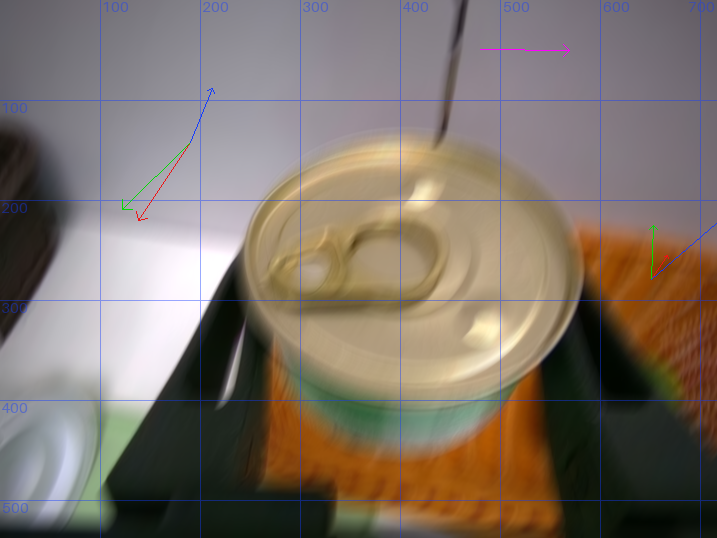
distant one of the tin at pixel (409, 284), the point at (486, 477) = the point at (486, 477)
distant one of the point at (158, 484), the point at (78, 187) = the point at (78, 187)
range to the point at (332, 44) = 264 mm
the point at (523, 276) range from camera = 108 mm
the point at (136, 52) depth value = 296 mm
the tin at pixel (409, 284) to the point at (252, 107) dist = 246 mm
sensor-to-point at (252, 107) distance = 312 mm
